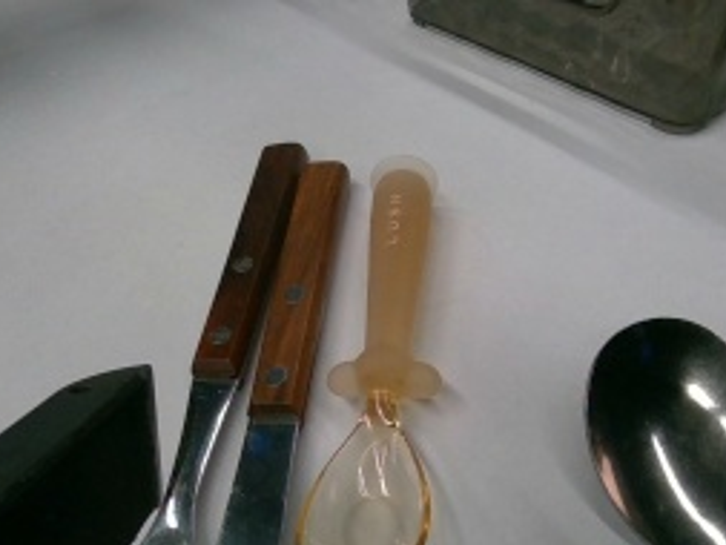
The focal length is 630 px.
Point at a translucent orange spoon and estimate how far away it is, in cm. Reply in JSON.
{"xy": [363, 520], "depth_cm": 13.1}
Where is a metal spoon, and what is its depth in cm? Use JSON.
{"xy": [667, 377], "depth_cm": 12.6}
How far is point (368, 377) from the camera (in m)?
0.15
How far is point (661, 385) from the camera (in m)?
0.13
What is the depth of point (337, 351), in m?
0.17
